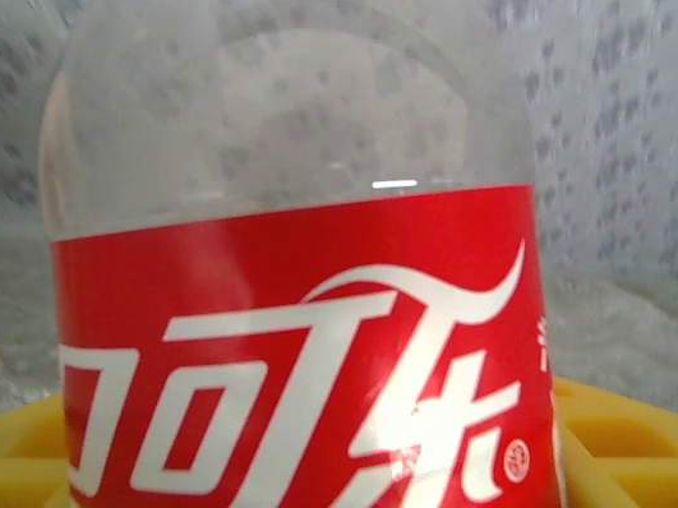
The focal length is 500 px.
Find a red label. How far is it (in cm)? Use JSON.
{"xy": [344, 355], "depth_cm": 4.8}
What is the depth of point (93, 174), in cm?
6.2
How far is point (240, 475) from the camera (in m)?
0.05
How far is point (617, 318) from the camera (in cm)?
62.9
